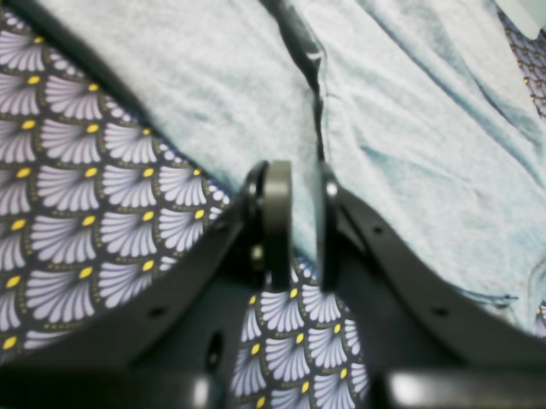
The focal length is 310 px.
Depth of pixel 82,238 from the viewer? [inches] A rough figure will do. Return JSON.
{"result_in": 7}
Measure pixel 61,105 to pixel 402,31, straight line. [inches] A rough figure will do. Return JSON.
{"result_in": 12}
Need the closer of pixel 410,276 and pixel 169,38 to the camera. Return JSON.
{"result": "pixel 410,276"}
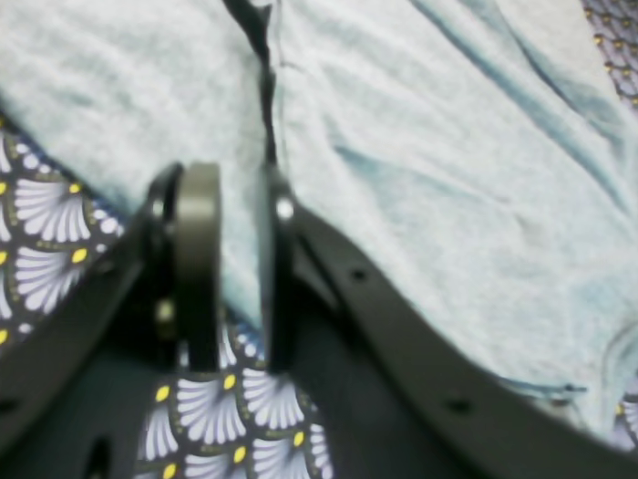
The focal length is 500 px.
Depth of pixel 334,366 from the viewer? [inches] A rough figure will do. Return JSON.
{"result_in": 3}
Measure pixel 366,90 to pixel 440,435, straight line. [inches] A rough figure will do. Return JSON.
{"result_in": 10}
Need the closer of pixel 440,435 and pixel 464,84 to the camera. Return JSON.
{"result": "pixel 440,435"}
